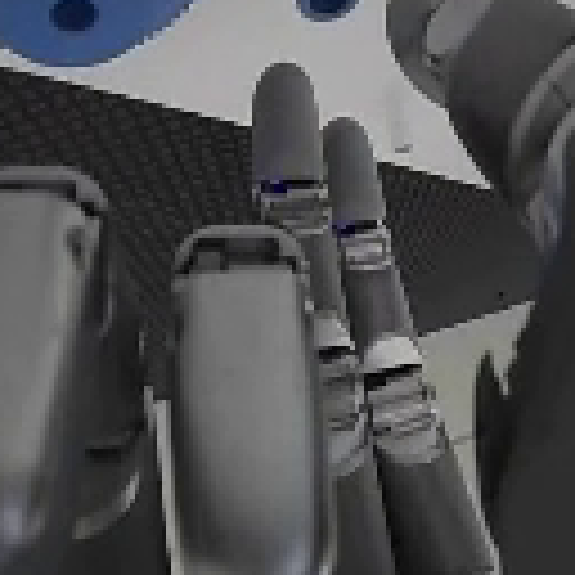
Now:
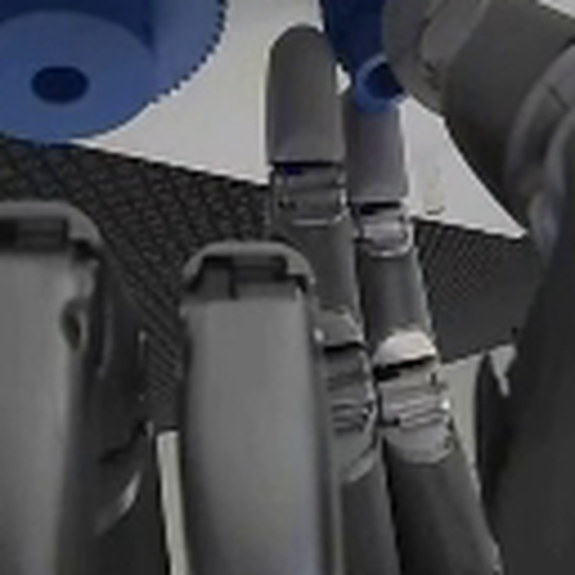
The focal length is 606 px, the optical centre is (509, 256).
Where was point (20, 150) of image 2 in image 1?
[32, 92]
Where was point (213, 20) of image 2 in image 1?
out of view
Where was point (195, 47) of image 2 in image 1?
out of view
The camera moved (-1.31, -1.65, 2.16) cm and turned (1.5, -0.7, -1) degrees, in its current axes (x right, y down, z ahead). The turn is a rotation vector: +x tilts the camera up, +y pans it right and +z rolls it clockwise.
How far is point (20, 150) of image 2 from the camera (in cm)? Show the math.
In image 1: (32, 92)
Lens distortion: too large to triangulate
Depth by eye ≈ 13.4 cm
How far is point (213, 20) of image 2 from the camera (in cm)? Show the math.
In image 1: out of view, so can't triangulate
Depth by eye ≈ 10.4 cm
